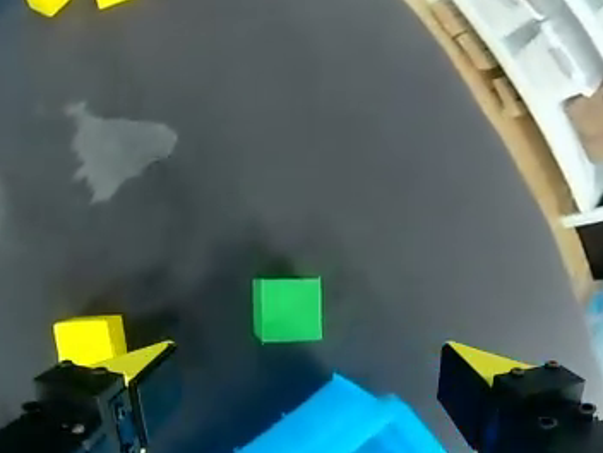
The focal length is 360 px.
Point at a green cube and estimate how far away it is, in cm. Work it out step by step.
Pixel: (286, 302)
Edges: (254, 310), (321, 310)
Apparent size = 321 − 254 = 67 px
Physical size ≈ 3.1 cm
Distance = focal length × physical size / apparent size = 360 × 3.1 / 67 = 16.7 cm
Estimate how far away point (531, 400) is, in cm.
6.1
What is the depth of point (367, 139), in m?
0.222
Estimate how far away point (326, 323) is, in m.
0.196
